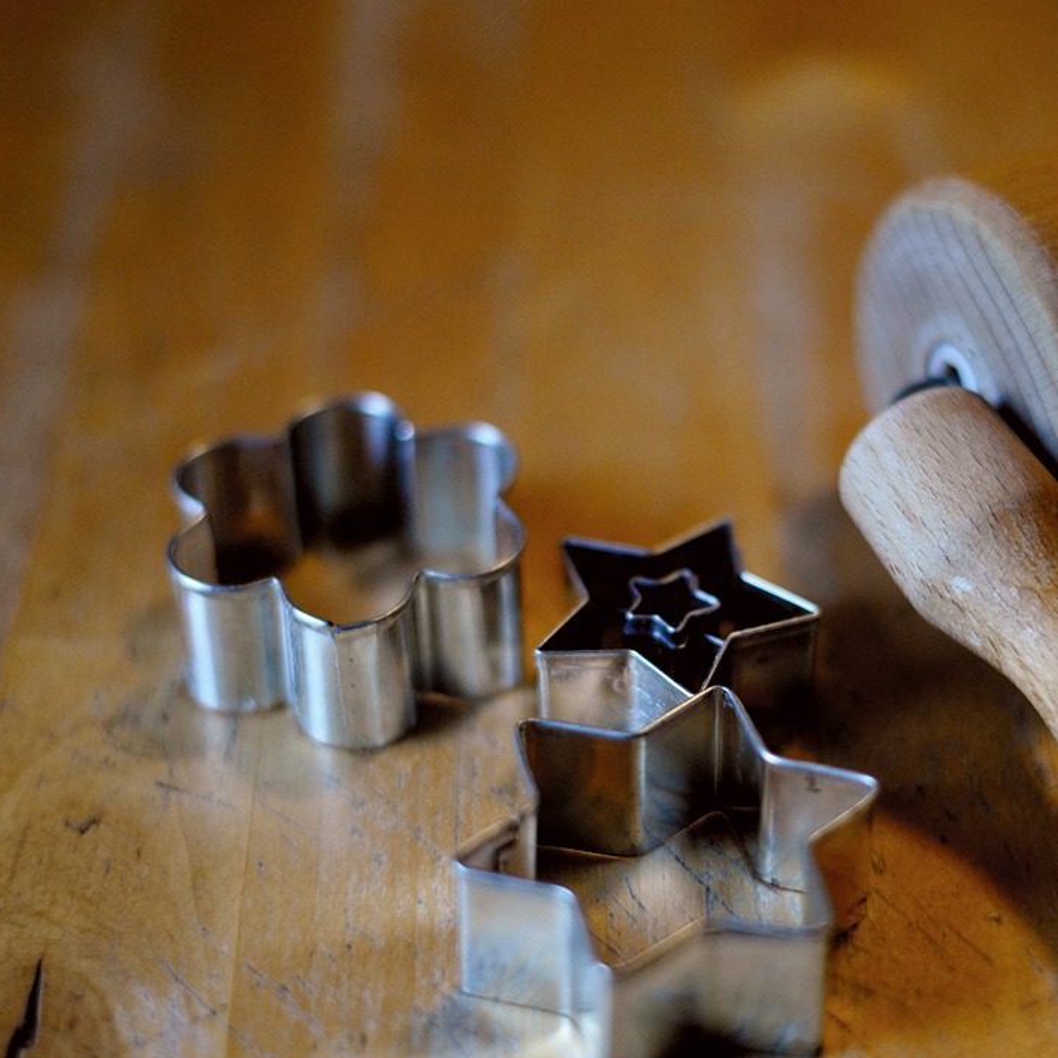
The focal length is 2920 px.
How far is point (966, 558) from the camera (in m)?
0.355
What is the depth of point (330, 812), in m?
0.365
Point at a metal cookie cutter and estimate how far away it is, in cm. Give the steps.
Location: (662, 886)
Endpoints: (461, 940), (865, 830)
Span in the image = √((865 − 461)² + (940 − 830)²) = 419 px
Physical span ≈ 5.0 cm
Distance = focal length × physical span / span in the image = 2920 × 5.0 / 419 = 34.8 cm
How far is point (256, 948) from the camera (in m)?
0.345
